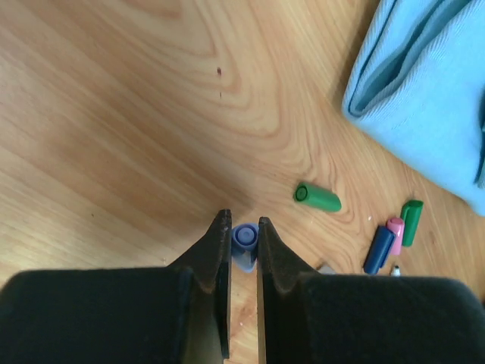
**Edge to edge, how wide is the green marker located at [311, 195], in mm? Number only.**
12

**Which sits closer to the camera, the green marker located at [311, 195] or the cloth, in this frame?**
cloth

